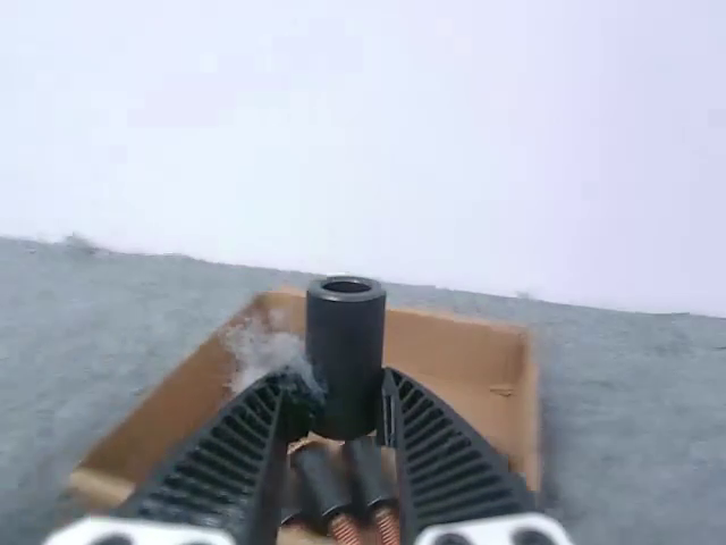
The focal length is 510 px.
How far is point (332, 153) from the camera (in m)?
0.384
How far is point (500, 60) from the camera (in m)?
0.326
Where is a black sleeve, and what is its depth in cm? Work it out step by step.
Position in the image: (346, 346)
Opposite edges: (306, 358), (382, 358)
Span in pixels = 382 − 306 = 76 px
True span ≈ 1.7 cm
Distance from the camera = focal length × true span ÷ span in pixels = 510 × 1.7 ÷ 76 = 11.4 cm
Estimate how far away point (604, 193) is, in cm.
34.4
